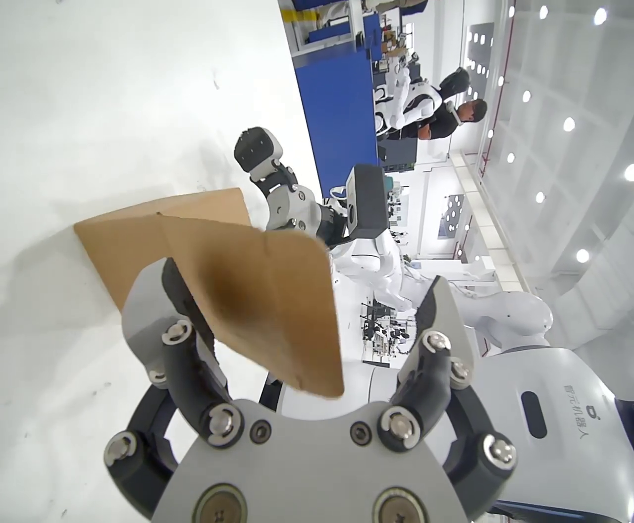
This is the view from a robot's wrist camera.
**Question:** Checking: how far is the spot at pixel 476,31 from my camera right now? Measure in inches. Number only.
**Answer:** 183.4

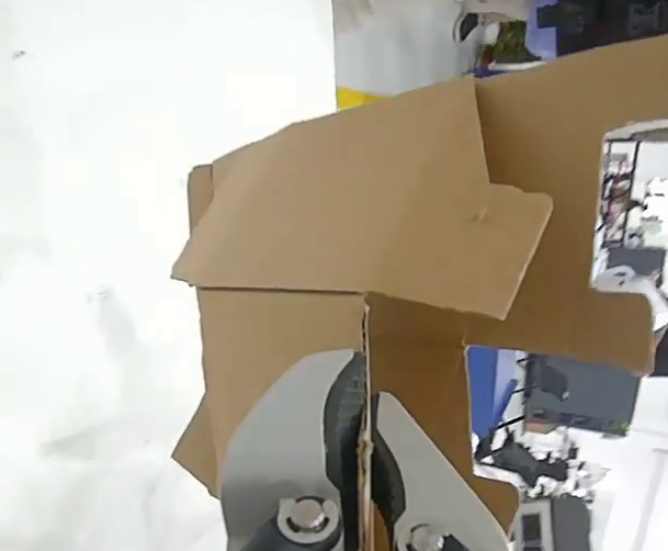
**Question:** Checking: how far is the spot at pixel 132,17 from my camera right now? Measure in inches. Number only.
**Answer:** 18.4

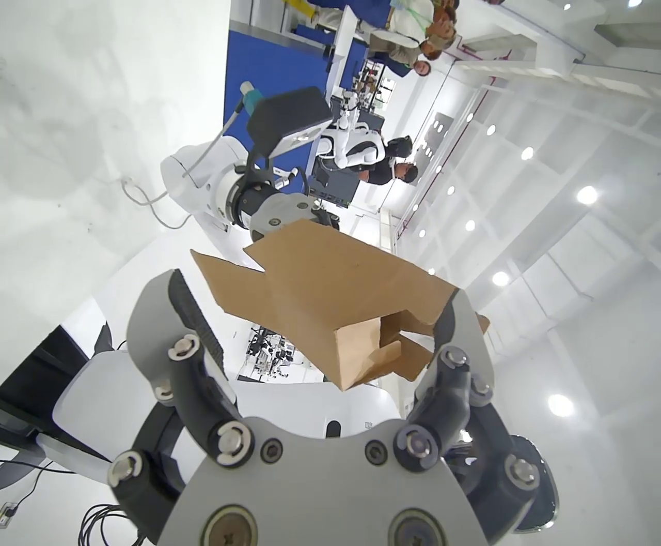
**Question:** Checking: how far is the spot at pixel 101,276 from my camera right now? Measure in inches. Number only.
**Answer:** 13.8

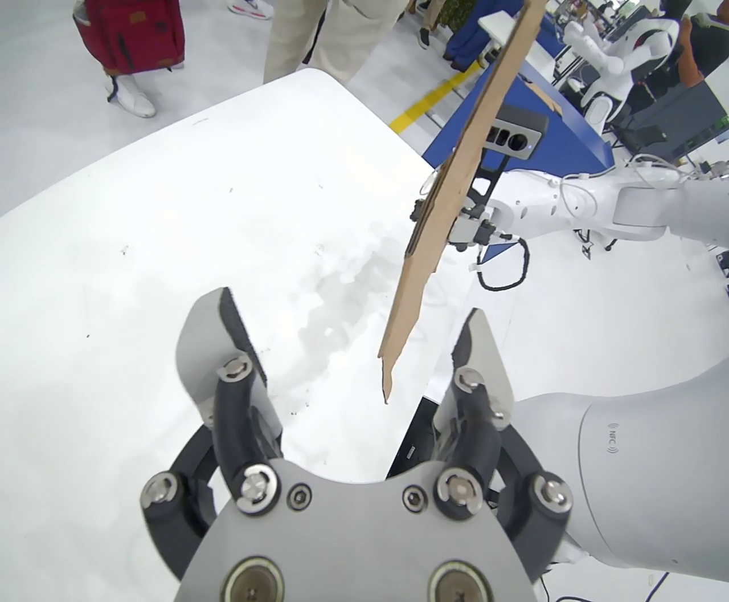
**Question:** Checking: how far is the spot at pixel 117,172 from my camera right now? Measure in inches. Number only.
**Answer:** 14.3

